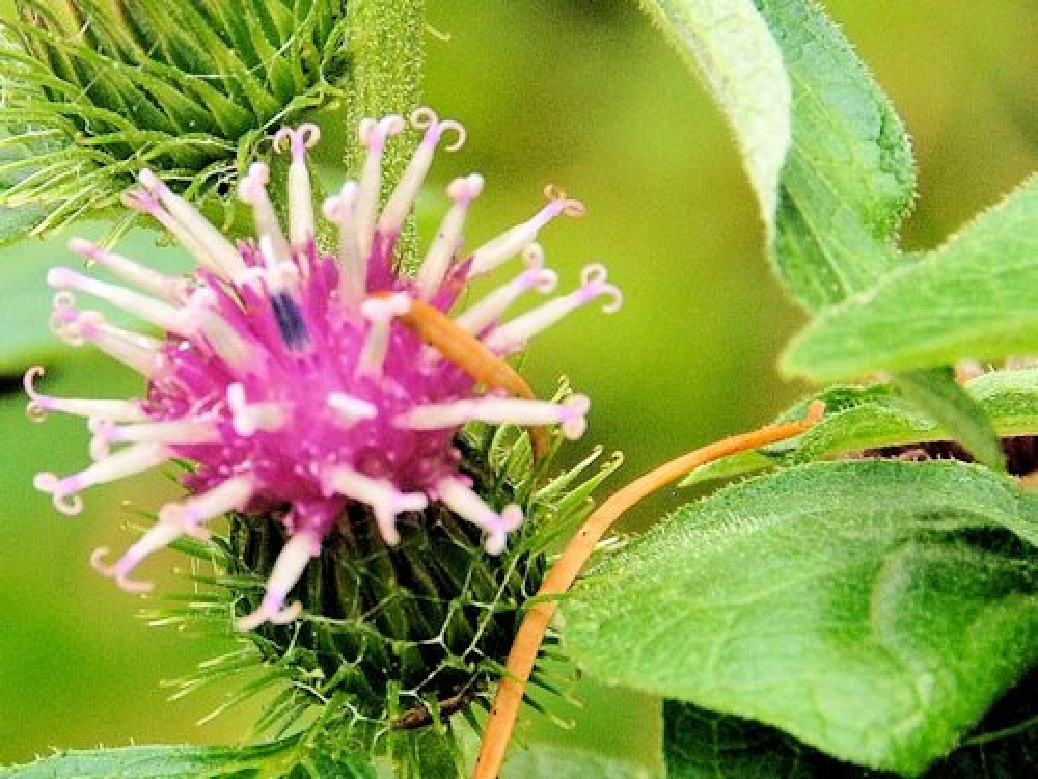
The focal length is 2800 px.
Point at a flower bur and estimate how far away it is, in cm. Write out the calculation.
Location: (308, 362)
Edges: (38, 474), (603, 271)
Apparent span = √((603 − 38)² + (474 − 271)²) = 600 px
True span ≈ 2.6 cm
Distance = focal length × true span ÷ apparent span = 2800 × 2.6 ÷ 600 = 12.1 cm
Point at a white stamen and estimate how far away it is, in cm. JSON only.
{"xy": [501, 414], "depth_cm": 11.9}
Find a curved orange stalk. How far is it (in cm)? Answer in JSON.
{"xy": [470, 358], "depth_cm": 12.0}
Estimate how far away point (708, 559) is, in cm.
11.7
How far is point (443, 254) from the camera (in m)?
0.126
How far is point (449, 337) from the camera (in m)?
0.120
